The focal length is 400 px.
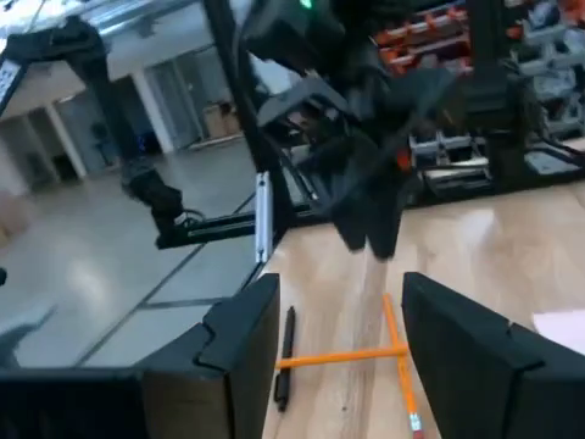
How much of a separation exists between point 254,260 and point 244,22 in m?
0.367

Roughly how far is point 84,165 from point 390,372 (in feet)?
17.883

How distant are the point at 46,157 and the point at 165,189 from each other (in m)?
5.065

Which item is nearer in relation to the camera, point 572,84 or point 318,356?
point 318,356

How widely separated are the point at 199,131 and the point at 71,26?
4.733 meters

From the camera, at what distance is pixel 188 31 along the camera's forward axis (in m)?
4.767

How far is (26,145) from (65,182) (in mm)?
592

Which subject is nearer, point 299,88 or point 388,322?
point 299,88

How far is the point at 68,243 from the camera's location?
4055mm

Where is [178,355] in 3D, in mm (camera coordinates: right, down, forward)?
(-18, 21, 62)

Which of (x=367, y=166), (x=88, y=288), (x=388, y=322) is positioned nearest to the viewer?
(x=367, y=166)

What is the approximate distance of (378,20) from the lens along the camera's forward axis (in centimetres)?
34.0

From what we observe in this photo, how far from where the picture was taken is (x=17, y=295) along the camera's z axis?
3.225 meters

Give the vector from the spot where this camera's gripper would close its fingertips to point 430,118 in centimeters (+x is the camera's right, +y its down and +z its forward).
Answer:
(8.7, -9.2, 17.3)

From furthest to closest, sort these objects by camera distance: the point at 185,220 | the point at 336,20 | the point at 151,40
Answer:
1. the point at 151,40
2. the point at 185,220
3. the point at 336,20

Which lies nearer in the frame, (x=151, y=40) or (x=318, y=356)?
(x=318, y=356)

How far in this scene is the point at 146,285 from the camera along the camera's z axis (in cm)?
277.9

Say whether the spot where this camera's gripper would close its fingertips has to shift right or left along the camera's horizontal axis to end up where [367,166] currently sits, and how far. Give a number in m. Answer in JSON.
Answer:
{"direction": "right", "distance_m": 0.041}

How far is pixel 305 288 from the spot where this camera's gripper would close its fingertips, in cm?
38.6

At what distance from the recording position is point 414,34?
1981 millimetres

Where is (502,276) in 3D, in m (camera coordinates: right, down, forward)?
(0.214, 0.058, 0.393)

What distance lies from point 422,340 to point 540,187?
56.2 centimetres

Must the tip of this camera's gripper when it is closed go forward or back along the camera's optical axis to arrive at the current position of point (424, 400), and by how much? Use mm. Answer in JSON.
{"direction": "forward", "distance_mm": 180}

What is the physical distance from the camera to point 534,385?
0.053m

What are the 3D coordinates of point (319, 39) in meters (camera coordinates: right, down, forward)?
(0.022, -0.140, 0.307)

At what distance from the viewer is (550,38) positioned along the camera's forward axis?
1722 mm

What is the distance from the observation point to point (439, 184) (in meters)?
0.605
